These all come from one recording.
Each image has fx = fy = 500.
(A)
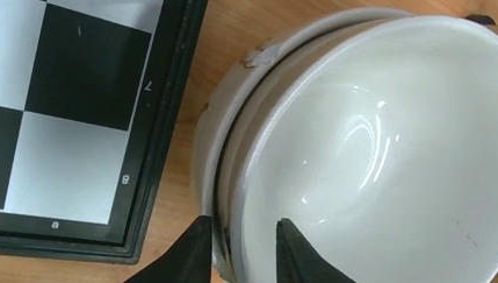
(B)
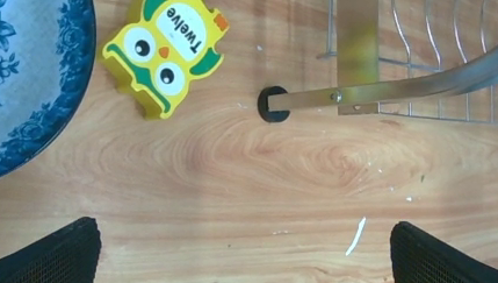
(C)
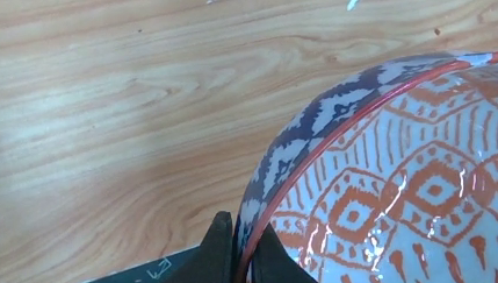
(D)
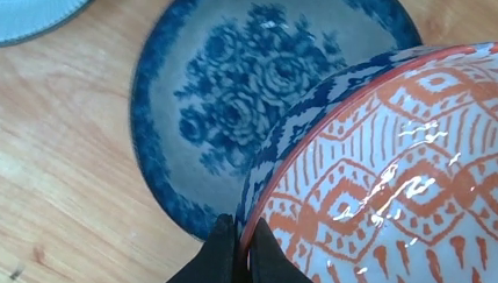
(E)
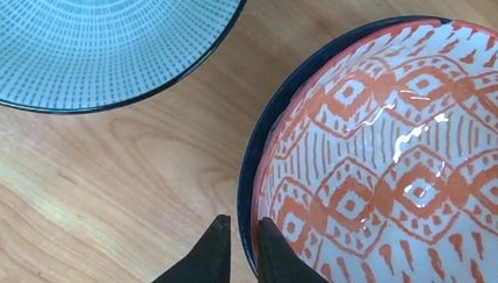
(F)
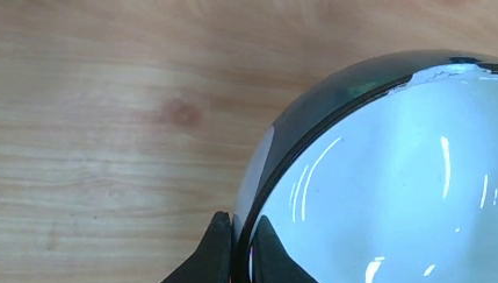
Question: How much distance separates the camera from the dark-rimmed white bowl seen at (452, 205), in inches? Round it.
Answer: Approx. 6 inches.

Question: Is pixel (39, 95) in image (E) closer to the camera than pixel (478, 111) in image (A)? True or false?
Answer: True.

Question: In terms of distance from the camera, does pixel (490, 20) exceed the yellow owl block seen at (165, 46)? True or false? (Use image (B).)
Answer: True.

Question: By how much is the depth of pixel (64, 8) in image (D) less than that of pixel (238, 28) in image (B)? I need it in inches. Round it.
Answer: 6 inches.

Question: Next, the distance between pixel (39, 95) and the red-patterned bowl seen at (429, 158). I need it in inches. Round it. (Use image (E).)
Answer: Approx. 6 inches.

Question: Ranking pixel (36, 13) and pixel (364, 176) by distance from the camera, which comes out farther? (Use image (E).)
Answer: Pixel (364, 176).

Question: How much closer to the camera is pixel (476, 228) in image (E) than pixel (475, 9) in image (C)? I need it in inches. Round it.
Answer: 4 inches.

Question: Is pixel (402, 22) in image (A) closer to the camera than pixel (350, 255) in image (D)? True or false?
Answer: True.

